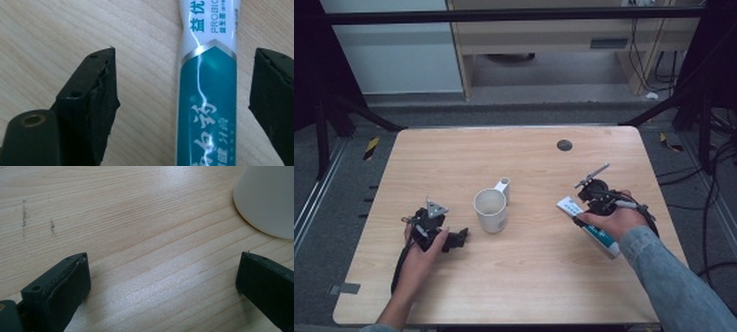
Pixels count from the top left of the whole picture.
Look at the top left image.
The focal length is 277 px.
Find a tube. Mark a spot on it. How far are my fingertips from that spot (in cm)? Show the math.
Where the fingertips would meet: pixel (183, 66), depth ~ 11.2 cm
Tube: pixel (207, 89), depth ~ 14.3 cm
Forward = object depth - fingertip depth = 14.3 - 11.2 = 3.1 cm
Right of the fingertips ~ 1.5 cm
Down from the fingertips ~ 1.4 cm
Total distance = sqrt(forward**2 + right**2 + down**2) = sqrt(3.1**2 + 1.5**2 + 1.4**2) = 3.7 cm
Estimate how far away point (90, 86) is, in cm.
7.5
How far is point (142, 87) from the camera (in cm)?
16.6
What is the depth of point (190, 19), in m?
0.15
